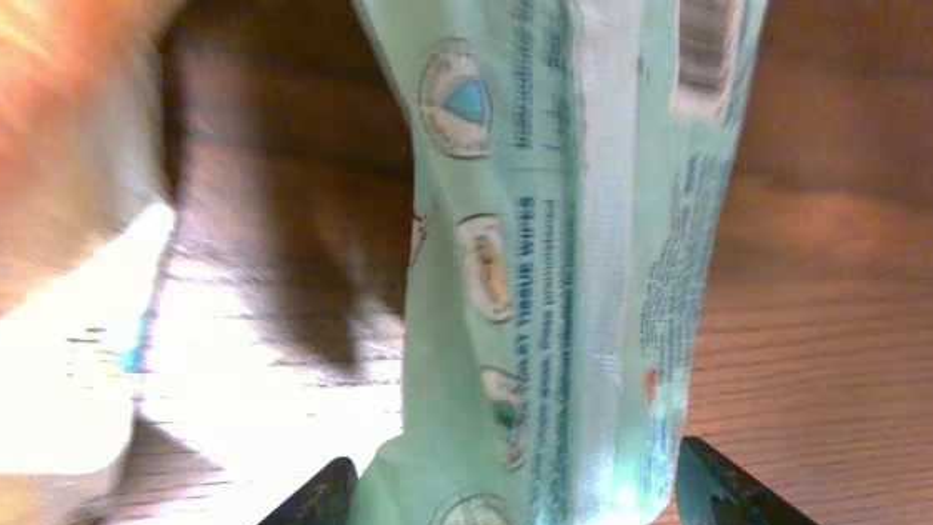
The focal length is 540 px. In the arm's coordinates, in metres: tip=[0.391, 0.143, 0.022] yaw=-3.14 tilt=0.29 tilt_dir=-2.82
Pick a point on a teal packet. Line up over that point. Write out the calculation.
Teal packet: pixel (575, 97)
Where the gripper would land: (500, 496)
Error right in the image ~ 0.014 m
Error up in the image ~ 0.066 m
Image right, in the arm's axes = (cos(yaw), sin(yaw)) = (cos(-3.14), sin(-3.14)) = (-1.000, -0.002)
Image up, in the arm's axes = (-sin(yaw), cos(yaw)) = (0.002, -1.000)
Move = error right * image right + error up * image up = 0.014 * (-1.000, -0.002) + 0.066 * (0.002, -1.000) = (-0.014, -0.066) m
Target = tip + move = (0.391, 0.143) + (-0.014, -0.066) = (0.377, 0.077) m
Distance to move = sqrt((-0.014)**2 + (-0.066)**2) = 0.067 m
Lined up before moving (within 0.02 m)? 0.067 >= 0.02, so no
